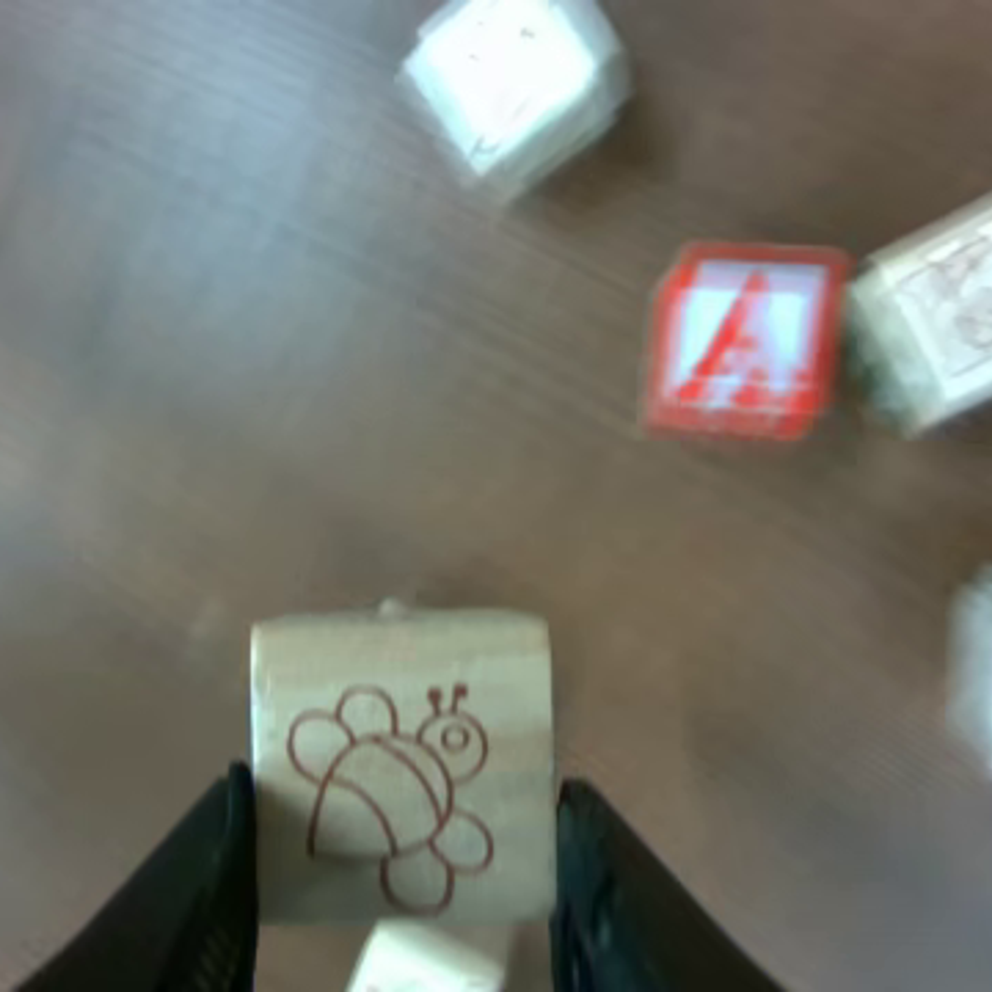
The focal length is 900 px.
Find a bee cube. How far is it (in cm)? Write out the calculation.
Pixel: (400, 701)
Edges: (403, 615), (403, 916)
Size in the image = 916 - 615 = 301 px
Actual size ~ 2.9 cm
Distance from the camera = focal length * actual size / size in the image = 900 * 2.9 / 301 = 8.7 cm
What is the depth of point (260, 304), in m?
0.22
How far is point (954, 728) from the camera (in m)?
0.19
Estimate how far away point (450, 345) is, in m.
0.21
